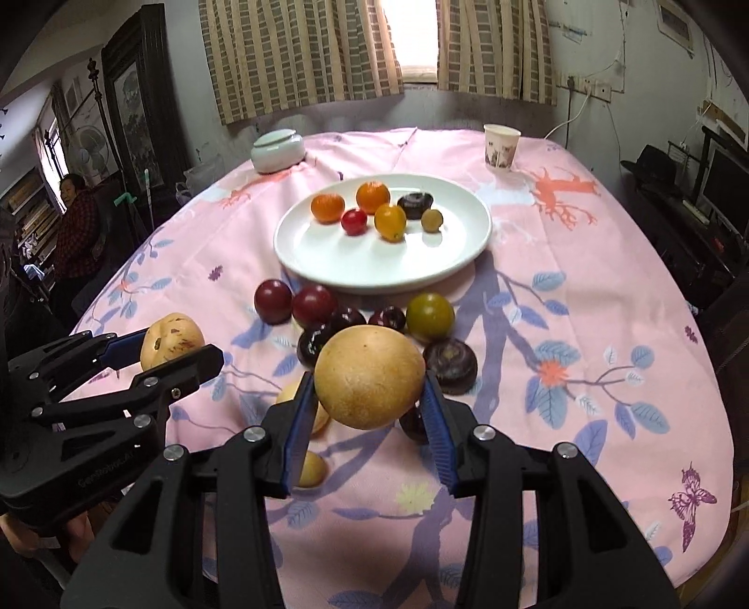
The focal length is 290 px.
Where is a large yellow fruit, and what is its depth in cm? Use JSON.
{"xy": [370, 371], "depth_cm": 11.0}
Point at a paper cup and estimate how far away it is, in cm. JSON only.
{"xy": [503, 138], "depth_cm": 41.3}
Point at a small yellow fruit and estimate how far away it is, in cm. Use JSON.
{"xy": [316, 468], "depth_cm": 15.6}
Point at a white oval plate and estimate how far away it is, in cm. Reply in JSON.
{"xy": [357, 265], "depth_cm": 30.9}
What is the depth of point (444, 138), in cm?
61.7
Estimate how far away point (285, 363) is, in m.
0.23
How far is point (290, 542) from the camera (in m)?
0.12
